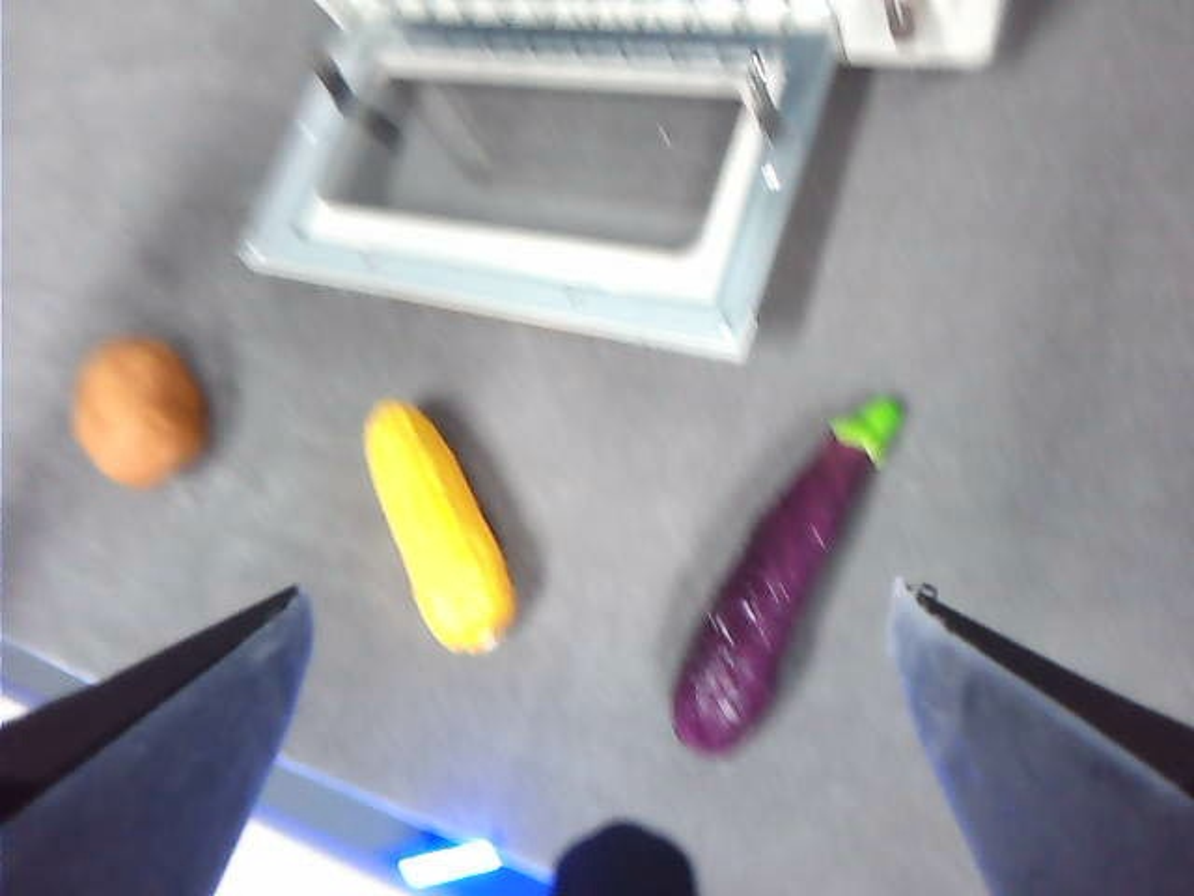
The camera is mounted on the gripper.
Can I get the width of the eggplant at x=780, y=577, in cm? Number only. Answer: 3.3
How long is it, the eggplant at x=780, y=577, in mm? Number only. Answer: 167
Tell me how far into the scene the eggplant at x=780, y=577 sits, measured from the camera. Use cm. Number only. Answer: 34.9
